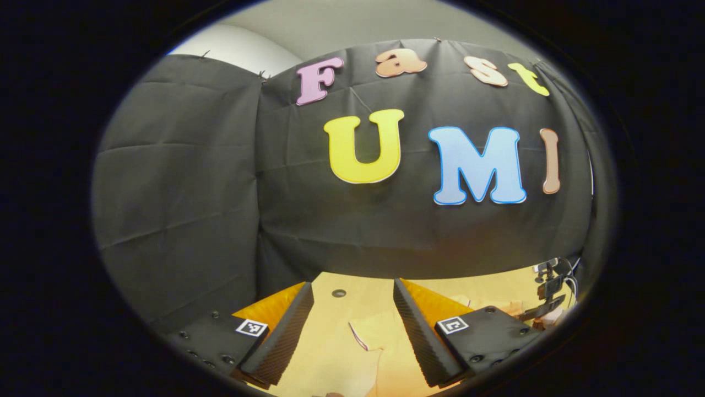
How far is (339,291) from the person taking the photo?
64.2 cm

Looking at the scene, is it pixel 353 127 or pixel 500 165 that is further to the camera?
pixel 353 127

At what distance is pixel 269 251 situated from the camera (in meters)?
0.88

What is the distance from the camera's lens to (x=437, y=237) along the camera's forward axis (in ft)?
2.07

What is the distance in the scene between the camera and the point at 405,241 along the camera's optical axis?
67.0cm

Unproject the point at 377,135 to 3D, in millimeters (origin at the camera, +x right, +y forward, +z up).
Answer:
(93, 648, 304)

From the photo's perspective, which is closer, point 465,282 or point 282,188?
point 465,282

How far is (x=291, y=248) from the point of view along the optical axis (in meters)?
0.83

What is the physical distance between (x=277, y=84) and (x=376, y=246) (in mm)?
1168

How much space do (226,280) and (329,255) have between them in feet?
1.91

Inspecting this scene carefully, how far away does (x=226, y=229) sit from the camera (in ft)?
2.29

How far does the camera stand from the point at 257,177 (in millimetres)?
850

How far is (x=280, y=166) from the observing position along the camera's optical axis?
2.611 feet

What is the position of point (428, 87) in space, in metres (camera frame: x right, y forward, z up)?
(0.317, 0.541, 0.549)

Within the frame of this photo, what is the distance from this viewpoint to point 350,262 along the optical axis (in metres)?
0.75

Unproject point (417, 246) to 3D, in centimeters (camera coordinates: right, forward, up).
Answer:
(25.7, 65.9, -20.1)

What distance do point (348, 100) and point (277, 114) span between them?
1.313 ft

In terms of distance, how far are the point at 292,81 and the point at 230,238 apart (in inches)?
40.22

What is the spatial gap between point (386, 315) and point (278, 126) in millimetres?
1059

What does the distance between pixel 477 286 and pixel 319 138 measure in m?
1.00
